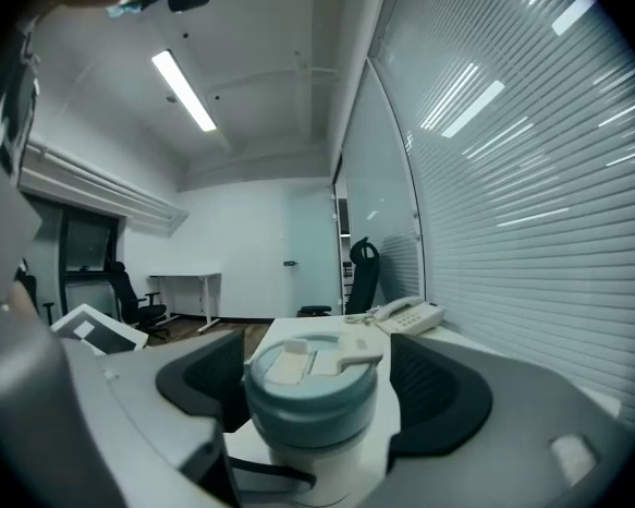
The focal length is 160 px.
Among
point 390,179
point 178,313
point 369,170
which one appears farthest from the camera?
point 178,313

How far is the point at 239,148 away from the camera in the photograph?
2678 millimetres

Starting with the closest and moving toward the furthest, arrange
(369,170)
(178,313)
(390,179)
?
(390,179) < (369,170) < (178,313)

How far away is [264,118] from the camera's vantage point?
220.0 cm

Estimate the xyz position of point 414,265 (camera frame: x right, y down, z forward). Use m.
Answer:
(0.436, 0.052, 0.679)

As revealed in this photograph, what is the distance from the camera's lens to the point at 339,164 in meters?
2.08

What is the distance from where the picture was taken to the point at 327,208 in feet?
8.58

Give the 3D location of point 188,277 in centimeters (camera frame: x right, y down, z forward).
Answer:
(-225.9, 41.6, 244.3)

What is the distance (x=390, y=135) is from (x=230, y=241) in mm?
2638

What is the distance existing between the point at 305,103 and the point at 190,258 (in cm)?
319.4

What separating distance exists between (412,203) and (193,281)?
10.576 ft

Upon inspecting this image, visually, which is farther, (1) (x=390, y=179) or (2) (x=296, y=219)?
(2) (x=296, y=219)

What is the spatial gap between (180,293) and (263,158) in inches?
114.10

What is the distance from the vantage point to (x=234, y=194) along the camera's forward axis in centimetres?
260.6

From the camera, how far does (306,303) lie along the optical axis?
253.9cm

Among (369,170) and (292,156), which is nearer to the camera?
(369,170)

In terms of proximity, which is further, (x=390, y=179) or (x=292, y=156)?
(x=292, y=156)

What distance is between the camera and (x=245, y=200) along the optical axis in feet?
8.54

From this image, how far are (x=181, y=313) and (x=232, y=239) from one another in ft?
5.69

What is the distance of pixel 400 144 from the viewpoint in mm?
644

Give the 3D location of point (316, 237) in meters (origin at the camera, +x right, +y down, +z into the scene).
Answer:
(-0.017, -0.268, 2.583)

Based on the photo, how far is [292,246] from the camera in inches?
101.06

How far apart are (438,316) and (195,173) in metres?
3.98
